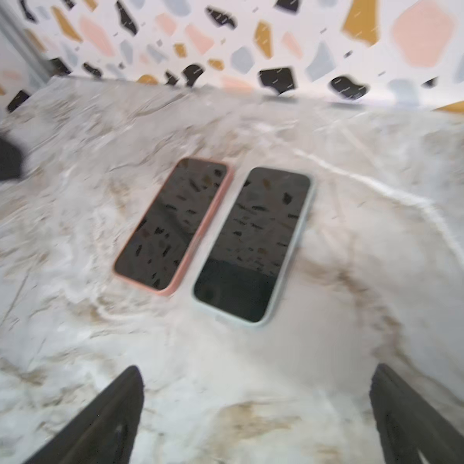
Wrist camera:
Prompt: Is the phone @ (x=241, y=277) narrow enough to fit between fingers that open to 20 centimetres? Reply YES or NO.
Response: YES

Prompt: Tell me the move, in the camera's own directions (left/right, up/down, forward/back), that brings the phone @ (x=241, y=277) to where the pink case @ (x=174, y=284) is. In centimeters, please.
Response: left 6.1 centimetres, down 0.8 centimetres, forward 1.3 centimetres

